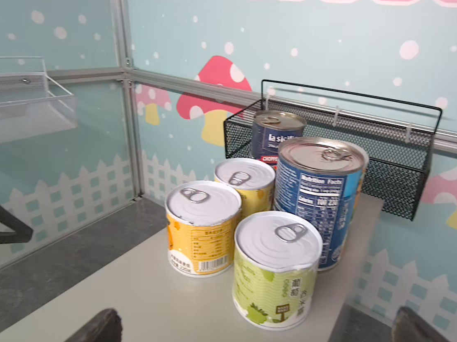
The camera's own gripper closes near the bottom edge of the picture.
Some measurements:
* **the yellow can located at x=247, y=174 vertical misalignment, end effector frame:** 3 inches down.
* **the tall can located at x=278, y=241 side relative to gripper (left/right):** Right.
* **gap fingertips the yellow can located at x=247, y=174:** 10 inches.
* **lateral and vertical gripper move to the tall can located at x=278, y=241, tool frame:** 1 inch right / 3 inches down.
